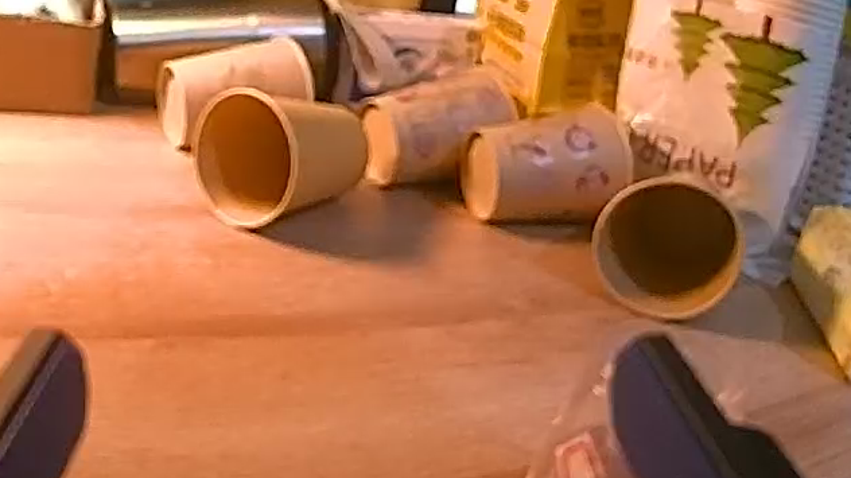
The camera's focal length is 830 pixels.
If a crop mistakenly cut the cup out of the photo, which half was kept, right or left?
left

The cup would fall on which page of a book spread, right or left, if the image is printed mirrored?
left

